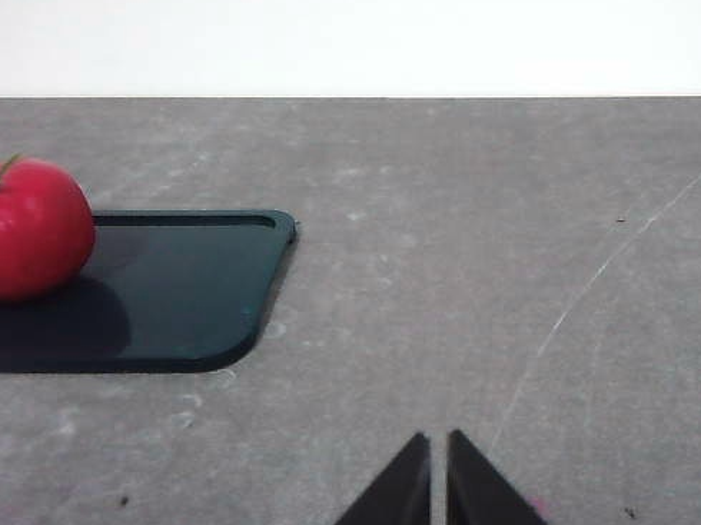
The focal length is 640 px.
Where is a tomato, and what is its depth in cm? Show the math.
Pixel: (30, 235)
Opposite edges: (30, 158), (30, 296)
Size in the image = 296 − 158 = 138 px
Real size ≈ 7.6 cm
Distance = focal length × real size ÷ size in the image = 640 × 7.6 ÷ 138 = 35.2 cm
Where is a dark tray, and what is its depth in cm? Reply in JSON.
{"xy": [170, 292], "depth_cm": 36.6}
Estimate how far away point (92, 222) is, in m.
0.368
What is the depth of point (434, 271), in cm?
39.4
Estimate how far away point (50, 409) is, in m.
0.294
